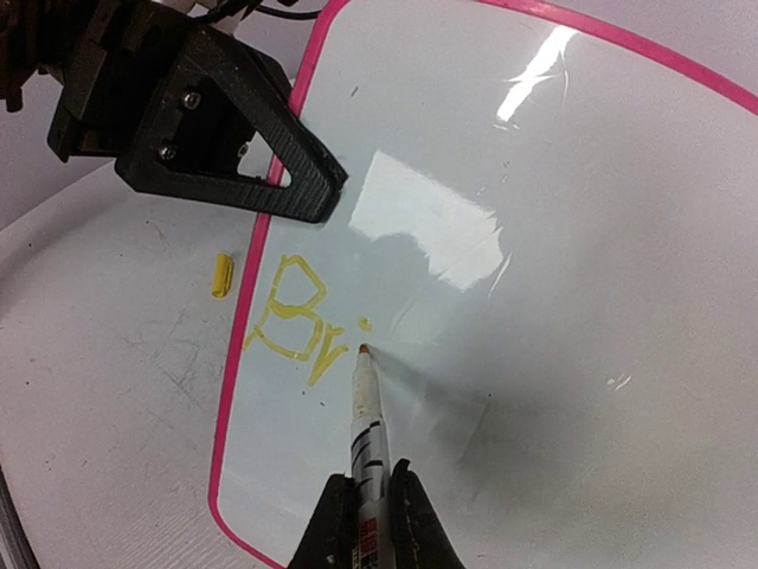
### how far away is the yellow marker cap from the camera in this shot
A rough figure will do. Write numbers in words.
Thirty-five centimetres

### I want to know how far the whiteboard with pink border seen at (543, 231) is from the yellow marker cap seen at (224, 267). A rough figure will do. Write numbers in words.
Thirty centimetres

